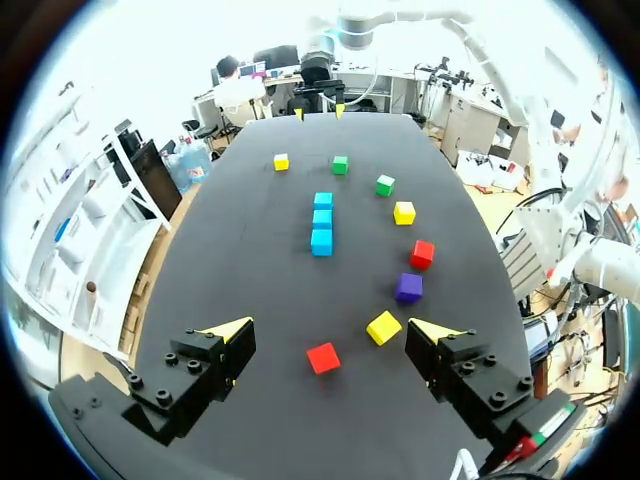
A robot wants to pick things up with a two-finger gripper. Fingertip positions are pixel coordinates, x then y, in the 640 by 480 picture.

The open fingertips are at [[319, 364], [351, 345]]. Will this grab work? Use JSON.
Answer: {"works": false, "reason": "finger_hits_object"}

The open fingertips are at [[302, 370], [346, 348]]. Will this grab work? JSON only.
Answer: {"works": true}

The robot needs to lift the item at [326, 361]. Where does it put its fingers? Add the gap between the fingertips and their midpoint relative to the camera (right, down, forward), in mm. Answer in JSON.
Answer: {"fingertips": [[305, 367], [344, 352]], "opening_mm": 52, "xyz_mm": [-6, 143, 233]}

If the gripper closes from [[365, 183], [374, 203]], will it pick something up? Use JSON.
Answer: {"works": false, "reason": "misses"}

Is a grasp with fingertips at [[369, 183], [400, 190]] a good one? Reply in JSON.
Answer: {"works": true}

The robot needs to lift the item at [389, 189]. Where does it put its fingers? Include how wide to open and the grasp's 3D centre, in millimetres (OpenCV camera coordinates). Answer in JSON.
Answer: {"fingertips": [[373, 185], [396, 194]], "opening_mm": 53, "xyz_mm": [114, -115, 417]}

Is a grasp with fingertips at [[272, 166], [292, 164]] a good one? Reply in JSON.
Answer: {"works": true}

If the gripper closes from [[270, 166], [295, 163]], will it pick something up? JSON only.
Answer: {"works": true}

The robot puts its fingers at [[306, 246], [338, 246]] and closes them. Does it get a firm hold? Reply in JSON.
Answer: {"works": true}

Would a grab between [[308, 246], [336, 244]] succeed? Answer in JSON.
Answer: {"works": true}

